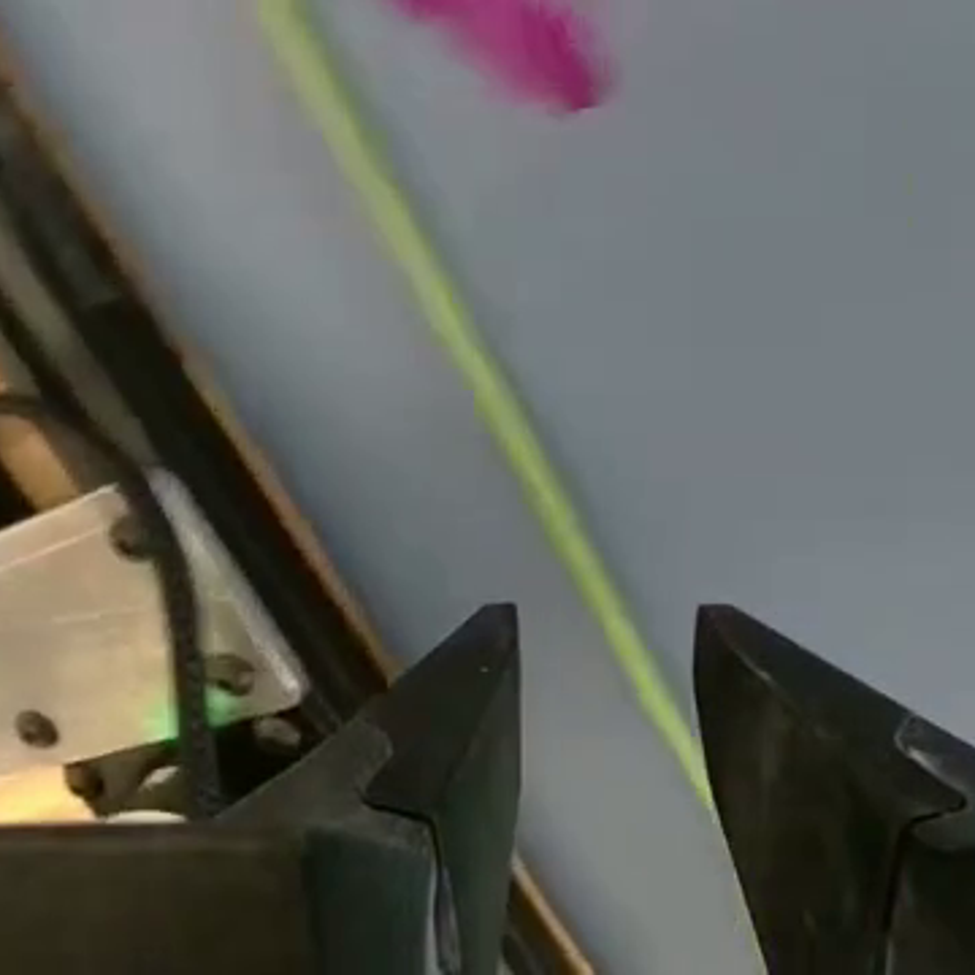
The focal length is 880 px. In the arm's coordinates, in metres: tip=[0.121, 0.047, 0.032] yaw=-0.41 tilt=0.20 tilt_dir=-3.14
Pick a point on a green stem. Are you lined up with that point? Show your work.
Green stem: at (461, 366)
Going straight down, the gripper lands at: (632, 515)
Gap right in the image ≈ -0.028 m
Gap up in the image ≈ 0.024 m
Image right, in the arm's axes = (cos(yaw), sin(yaw)) = (cos(-0.41), sin(-0.41)) = (0.917, -0.399)
Image up, in the arm's axes = (-sin(yaw), cos(yaw)) = (0.399, 0.917)
Move = gap right × image right + gap up × image up = -0.028 × (0.917, -0.399) + 0.024 × (0.399, 0.917) = (-0.016, 0.033) m
New position = tip + move = (0.121, 0.047) + (-0.016, 0.033) = (0.105, 0.080) m
Length of the move = √((-0.016)² + 0.033²) = 0.037 m
Lined up (within 0.02 m)? 0.037 ≥ 0.02, so no
